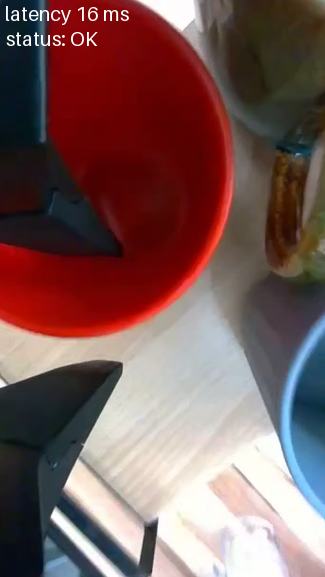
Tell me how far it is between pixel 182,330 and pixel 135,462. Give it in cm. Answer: 8.4
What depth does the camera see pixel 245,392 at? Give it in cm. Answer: 17.5
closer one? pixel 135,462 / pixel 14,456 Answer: pixel 14,456
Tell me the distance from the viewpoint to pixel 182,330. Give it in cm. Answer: 17.4
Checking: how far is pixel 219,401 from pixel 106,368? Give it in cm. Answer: 10.5
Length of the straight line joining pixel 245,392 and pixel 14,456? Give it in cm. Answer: 14.3
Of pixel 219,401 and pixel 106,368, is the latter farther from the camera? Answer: no
